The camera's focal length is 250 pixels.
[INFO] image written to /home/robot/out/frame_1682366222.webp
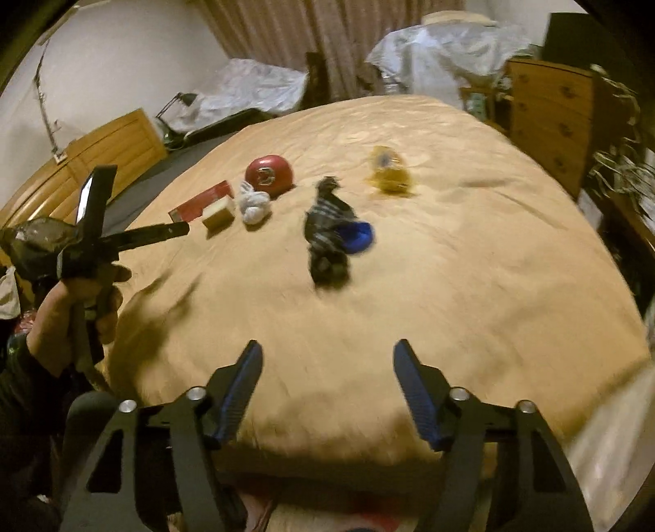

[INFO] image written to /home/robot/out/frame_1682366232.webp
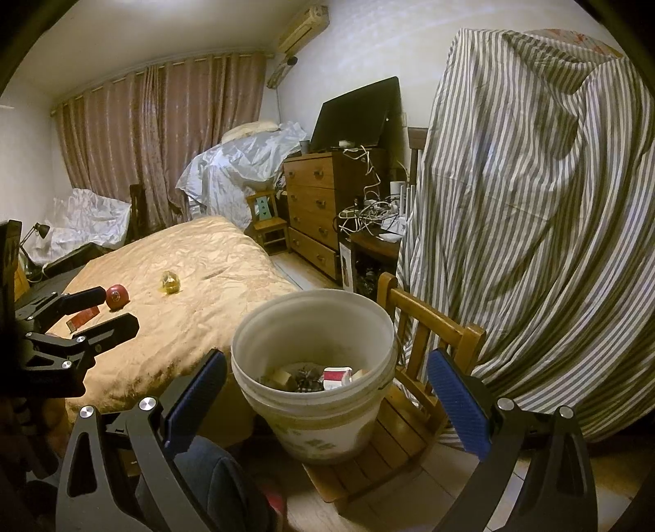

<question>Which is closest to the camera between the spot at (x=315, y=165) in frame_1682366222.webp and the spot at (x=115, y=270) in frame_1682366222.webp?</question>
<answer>The spot at (x=115, y=270) in frame_1682366222.webp</answer>
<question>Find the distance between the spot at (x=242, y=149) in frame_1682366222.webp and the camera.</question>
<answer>0.799 m</answer>
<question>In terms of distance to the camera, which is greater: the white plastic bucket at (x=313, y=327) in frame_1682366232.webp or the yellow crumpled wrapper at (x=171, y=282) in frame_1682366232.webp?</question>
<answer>The yellow crumpled wrapper</answer>
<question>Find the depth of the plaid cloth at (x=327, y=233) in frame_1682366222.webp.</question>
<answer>0.244 m</answer>
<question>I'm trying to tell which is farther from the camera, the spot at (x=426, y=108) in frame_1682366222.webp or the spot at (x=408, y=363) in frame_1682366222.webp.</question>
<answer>The spot at (x=426, y=108) in frame_1682366222.webp</answer>
